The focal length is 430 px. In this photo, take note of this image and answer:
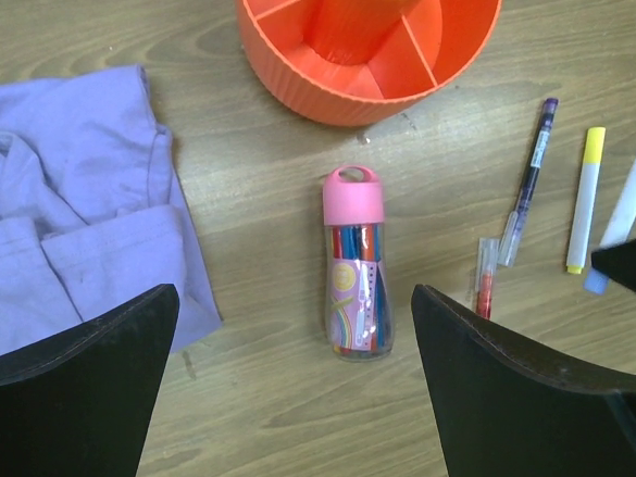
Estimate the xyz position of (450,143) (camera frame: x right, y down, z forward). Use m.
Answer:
(0.105, -0.075, 0.339)

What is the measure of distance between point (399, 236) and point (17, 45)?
0.982 feet

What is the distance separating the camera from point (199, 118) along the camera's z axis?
0.303 m

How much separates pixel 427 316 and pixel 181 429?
0.836 feet

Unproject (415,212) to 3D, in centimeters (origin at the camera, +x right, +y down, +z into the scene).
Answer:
(7.7, -2.1, 33.7)

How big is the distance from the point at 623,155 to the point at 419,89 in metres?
0.238

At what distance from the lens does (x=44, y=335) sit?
255 mm

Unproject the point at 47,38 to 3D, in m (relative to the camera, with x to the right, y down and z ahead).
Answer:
(-0.183, -0.135, 0.282)

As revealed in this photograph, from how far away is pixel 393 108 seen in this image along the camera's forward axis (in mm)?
246

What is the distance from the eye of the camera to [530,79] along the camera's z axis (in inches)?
13.72

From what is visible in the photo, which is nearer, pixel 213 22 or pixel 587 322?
pixel 213 22

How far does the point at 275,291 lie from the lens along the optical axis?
1.049ft

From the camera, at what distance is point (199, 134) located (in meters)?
0.304

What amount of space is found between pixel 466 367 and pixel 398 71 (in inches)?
8.28

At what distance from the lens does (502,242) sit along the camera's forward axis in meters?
0.346

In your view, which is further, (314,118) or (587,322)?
(587,322)

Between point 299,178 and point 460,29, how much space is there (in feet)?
0.474

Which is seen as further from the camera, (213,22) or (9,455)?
(213,22)

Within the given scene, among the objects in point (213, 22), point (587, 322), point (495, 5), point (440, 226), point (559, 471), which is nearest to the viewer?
point (559, 471)

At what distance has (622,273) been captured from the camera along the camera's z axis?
25.7 cm

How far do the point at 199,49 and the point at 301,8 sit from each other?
10.3 cm

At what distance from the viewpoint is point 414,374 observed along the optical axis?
34.4 cm

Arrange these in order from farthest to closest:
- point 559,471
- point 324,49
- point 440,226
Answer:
point 440,226 → point 324,49 → point 559,471
